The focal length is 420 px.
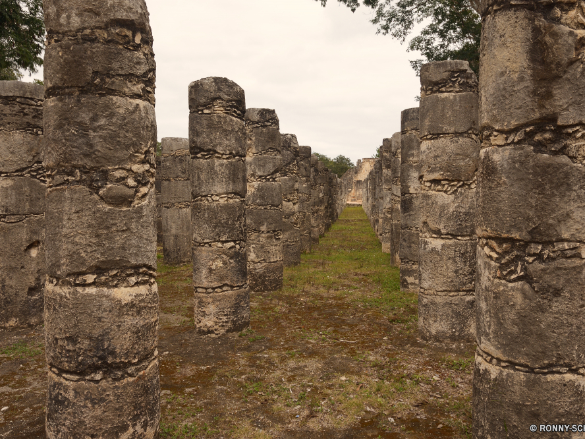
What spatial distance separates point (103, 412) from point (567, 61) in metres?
4.84

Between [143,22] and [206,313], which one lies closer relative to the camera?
[143,22]

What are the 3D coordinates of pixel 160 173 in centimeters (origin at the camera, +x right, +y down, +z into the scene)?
(-435, -153, 1390)

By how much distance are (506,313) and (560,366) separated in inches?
21.4

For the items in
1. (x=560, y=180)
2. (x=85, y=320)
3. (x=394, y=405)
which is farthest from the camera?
(x=394, y=405)

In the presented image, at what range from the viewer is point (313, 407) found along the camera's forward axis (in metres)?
4.93

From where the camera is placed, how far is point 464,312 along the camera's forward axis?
22.1 feet

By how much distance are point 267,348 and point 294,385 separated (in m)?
1.45

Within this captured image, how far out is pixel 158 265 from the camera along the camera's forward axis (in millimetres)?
13615

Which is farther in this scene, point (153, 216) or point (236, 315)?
point (236, 315)

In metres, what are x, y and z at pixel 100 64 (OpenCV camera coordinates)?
(-1.75, -1.41, 3.85)

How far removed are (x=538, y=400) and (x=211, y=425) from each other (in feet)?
10.5

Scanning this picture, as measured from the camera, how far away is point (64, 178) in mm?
3839

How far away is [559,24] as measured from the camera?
10.5ft

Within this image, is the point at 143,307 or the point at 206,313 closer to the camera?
the point at 143,307

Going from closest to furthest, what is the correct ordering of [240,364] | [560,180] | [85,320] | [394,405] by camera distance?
[560,180] → [85,320] → [394,405] → [240,364]

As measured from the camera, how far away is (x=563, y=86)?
3191 millimetres

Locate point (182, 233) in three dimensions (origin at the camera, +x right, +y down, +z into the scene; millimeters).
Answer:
(-3537, 434, 13526)

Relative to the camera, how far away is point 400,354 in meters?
6.45

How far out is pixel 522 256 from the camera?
334cm

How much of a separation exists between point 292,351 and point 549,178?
4.68 meters

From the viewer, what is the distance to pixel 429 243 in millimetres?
6889

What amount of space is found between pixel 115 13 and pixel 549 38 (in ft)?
12.2
